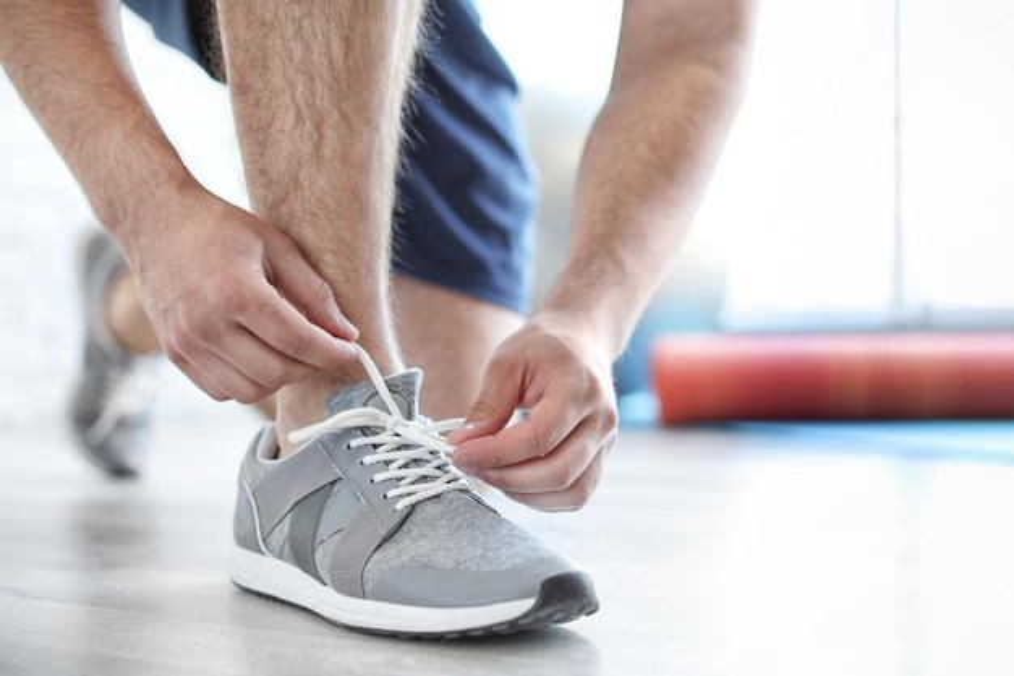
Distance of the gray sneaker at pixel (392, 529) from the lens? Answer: approximately 1.25 m
